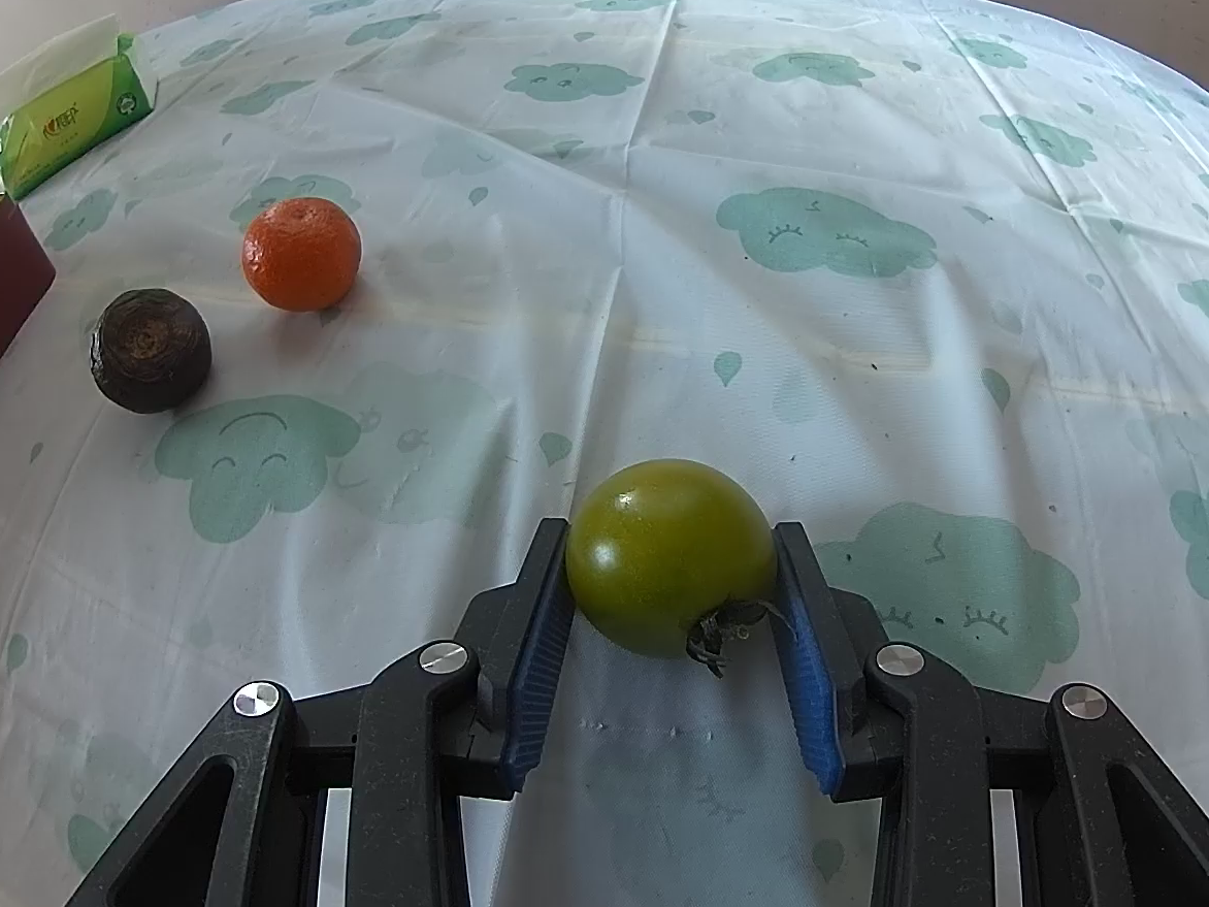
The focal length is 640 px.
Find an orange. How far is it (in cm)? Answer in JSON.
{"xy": [300, 254], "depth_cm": 15.7}
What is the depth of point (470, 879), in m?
0.083
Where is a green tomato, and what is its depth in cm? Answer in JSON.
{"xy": [666, 543], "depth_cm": 9.7}
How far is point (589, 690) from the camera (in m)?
0.109
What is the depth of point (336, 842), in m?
0.085
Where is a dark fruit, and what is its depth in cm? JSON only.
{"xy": [151, 343], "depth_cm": 13.9}
